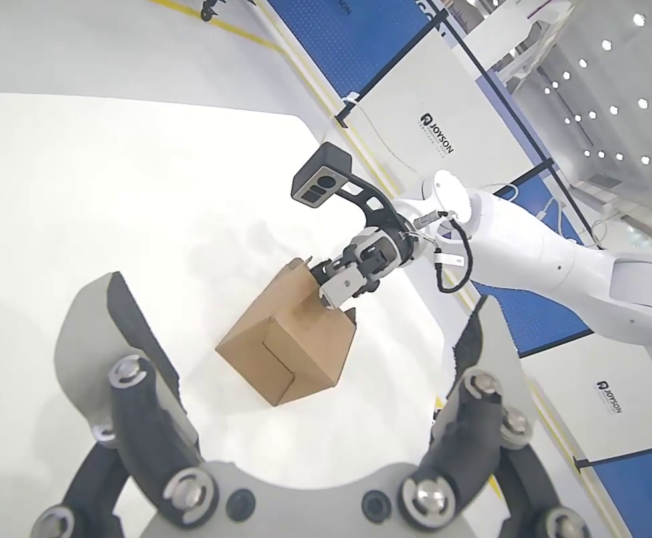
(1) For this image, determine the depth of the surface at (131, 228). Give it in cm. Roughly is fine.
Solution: The surface at (131, 228) sits about 27 centimeters away.
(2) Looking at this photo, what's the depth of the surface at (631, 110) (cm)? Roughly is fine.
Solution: Its depth is about 438 centimeters.
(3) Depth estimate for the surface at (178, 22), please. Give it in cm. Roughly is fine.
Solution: Depth: 181 centimeters.
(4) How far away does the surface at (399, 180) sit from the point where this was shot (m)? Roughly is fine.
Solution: The surface at (399, 180) sits about 3.08 meters away.
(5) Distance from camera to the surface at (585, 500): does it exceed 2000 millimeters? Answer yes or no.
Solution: Yes
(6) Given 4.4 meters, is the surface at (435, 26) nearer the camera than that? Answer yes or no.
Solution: Yes
